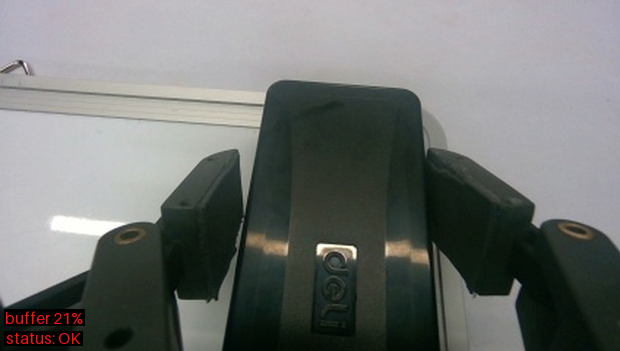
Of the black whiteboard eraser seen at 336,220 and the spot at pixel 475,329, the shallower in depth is the black whiteboard eraser seen at 336,220.
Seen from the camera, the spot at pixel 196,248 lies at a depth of 2.7 in.
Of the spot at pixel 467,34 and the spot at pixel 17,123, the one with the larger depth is the spot at pixel 467,34.
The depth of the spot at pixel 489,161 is 5.4 in.
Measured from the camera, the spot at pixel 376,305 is 2.8 in away.
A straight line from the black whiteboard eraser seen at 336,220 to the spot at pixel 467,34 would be 5.9 in long.
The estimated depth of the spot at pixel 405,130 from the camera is 3.5 in.
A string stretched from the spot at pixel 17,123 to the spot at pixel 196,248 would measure 4.9 in.
